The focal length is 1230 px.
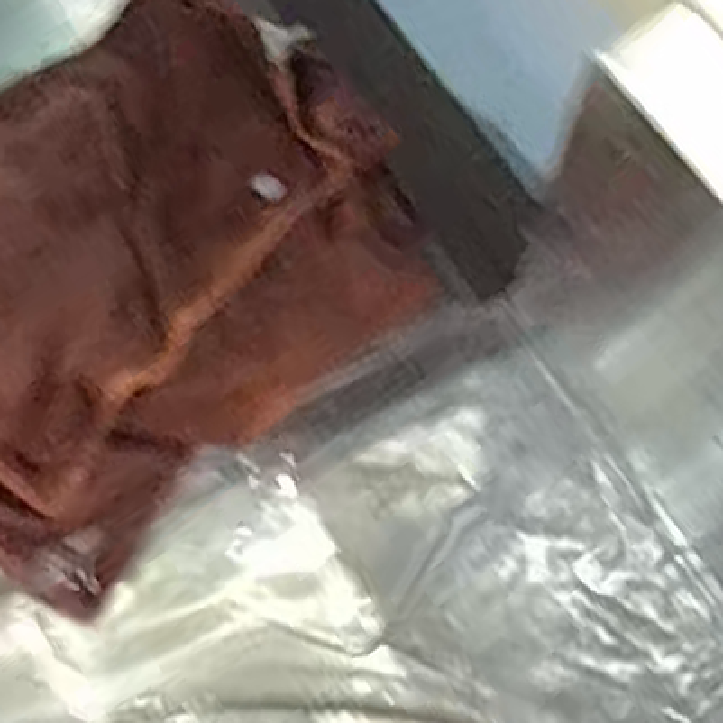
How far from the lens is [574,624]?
0.448 meters

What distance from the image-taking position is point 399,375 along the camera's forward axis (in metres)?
0.466

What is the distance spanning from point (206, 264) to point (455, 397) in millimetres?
107

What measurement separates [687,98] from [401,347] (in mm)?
161

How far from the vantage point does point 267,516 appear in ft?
1.435

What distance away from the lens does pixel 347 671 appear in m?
0.428

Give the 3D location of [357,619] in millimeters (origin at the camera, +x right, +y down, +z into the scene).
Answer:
(-2, 89, 435)

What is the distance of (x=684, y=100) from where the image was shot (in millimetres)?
342

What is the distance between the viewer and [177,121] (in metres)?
0.474

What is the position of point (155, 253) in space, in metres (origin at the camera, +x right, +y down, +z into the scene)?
(-0.076, -0.040, 0.449)

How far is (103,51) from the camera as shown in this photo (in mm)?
482

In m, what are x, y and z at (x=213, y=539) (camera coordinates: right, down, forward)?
(-0.052, 0.062, 0.432)

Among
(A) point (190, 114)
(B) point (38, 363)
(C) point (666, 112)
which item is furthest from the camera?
(A) point (190, 114)

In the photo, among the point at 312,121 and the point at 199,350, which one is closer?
the point at 199,350

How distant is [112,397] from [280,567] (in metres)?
0.084

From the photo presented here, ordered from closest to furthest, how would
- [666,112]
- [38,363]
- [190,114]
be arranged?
[666,112]
[38,363]
[190,114]

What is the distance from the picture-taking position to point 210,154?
470 millimetres

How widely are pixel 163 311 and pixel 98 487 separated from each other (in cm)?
6.7

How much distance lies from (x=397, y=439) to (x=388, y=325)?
43 mm

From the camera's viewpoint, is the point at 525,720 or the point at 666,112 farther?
the point at 525,720

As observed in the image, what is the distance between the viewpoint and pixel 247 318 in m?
0.445

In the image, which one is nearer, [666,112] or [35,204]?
[666,112]

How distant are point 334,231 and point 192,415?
91mm
